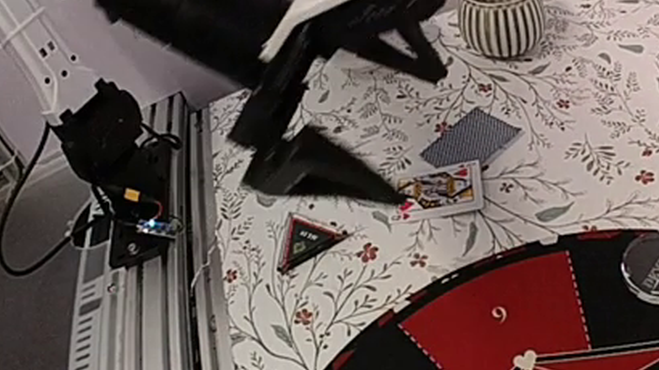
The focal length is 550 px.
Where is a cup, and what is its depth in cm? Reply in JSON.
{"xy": [500, 8], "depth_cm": 55.4}
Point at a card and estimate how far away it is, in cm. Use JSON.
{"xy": [447, 192], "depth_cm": 48.2}
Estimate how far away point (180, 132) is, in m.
0.668
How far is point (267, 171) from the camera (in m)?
0.276
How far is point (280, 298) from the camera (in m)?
0.445
